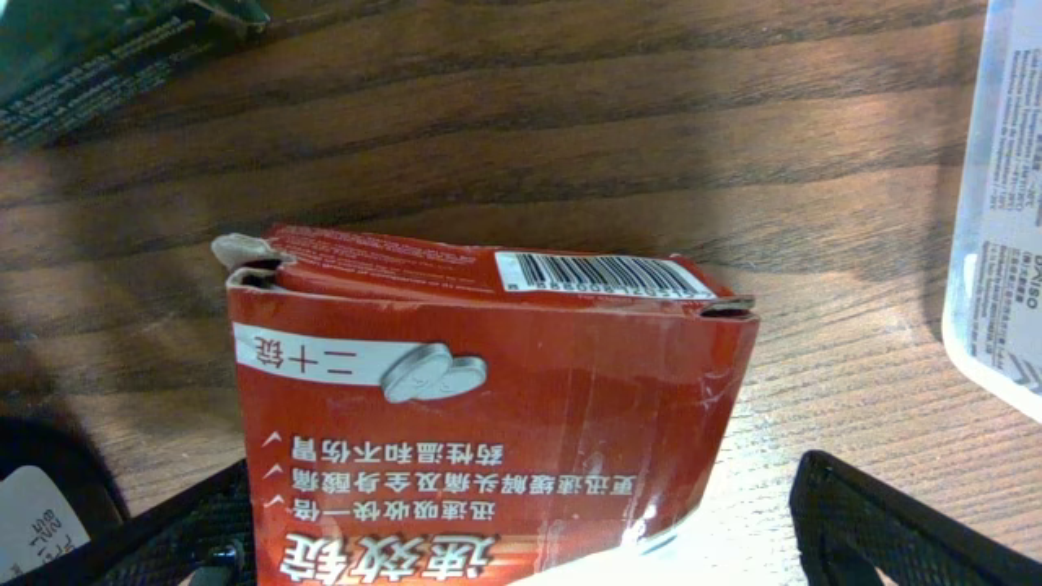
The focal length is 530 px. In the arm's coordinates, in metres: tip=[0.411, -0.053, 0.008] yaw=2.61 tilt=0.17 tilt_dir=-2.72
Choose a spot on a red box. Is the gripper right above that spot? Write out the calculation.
Red box: pixel (490, 388)
Going straight down, the gripper lands at: (520, 481)
Error right in the image ~ -0.005 m
Error up in the image ~ 0.031 m
Image right, in the arm's axes = (cos(yaw), sin(yaw)) = (cos(2.61), sin(2.61)) = (-0.862, 0.507)
Image up, in the arm's axes = (-sin(yaw), cos(yaw)) = (-0.507, -0.862)
Move = error right * image right + error up * image up = -0.005 * (-0.862, 0.507) + 0.031 * (-0.507, -0.862) = (-0.011, -0.029) m
Goal = tip + move = (0.411, -0.053) + (-0.011, -0.029) = (0.400, -0.082) m
Length of the move = sqrt((-0.011)**2 + (-0.029)**2) = 0.031 m
Lined up (within 0.02 m)? 0.031 >= 0.02, so no
